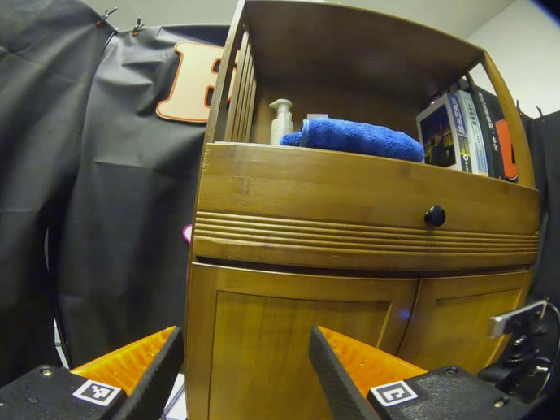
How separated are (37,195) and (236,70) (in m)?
0.494

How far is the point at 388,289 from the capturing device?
260mm

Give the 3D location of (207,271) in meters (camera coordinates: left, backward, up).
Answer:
(0.074, -0.255, -0.073)

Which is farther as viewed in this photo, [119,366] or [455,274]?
[455,274]

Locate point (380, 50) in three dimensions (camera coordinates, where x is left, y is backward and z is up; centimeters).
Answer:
(-25.7, -48.4, 43.2)

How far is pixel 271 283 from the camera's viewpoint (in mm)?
258

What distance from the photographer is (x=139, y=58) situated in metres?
0.607

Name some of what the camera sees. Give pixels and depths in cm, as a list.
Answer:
- black knob [436,215]: 25.6 cm
- blue towel [355,138]: 30.4 cm
- wooden shoe cabinet [363,192]: 26.8 cm
- pump bottle [281,120]: 51.5 cm

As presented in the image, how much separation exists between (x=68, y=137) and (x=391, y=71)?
2.713 feet

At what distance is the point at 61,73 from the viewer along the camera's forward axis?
0.381 metres

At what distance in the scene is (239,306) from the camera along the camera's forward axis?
0.837 ft

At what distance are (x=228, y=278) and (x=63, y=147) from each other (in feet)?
1.674

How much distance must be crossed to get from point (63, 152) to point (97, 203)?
16.2 centimetres

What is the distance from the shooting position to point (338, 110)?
67.9 cm

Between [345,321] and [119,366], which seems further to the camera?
[345,321]

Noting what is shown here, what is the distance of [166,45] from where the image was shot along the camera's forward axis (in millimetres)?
641

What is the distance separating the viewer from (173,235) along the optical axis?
0.599 metres

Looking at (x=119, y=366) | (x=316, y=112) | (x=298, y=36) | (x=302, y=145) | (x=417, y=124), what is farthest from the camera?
(x=316, y=112)
